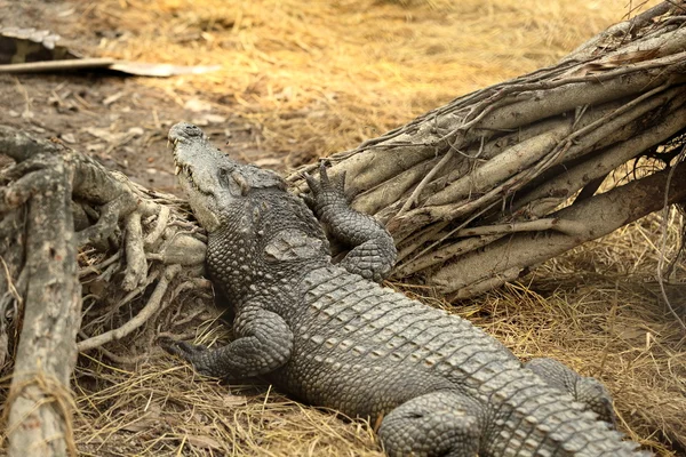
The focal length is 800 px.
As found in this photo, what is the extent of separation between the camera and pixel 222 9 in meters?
8.41

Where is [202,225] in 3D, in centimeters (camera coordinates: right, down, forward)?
(-69, -1, 392)

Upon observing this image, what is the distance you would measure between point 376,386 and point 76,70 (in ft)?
16.2

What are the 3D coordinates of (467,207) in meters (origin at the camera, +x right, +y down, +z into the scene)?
(0.65, -0.11, 4.14)

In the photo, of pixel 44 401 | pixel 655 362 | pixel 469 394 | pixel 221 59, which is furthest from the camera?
pixel 221 59

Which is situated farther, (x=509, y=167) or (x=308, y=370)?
(x=509, y=167)

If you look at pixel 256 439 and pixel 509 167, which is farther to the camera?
pixel 509 167

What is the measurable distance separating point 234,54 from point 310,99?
52.8 inches

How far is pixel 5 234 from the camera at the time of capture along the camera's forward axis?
2.76 meters

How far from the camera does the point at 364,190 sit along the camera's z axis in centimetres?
430

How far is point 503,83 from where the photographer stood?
13.6ft

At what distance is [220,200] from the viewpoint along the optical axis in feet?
12.7

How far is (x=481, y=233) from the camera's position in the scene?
4.27 metres

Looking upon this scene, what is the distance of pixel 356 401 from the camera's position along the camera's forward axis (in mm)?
3291

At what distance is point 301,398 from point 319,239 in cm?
80

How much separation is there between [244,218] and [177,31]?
4857 mm

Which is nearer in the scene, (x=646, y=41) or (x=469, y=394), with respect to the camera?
(x=469, y=394)

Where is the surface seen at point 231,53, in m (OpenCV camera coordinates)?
(-1.09, -1.71, 7.77)

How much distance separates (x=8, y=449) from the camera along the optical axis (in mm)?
2635

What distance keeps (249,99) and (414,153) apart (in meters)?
2.97

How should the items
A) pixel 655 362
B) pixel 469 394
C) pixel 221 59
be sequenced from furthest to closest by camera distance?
1. pixel 221 59
2. pixel 655 362
3. pixel 469 394

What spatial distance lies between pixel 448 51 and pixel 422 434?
19.2ft

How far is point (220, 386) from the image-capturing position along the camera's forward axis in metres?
3.52
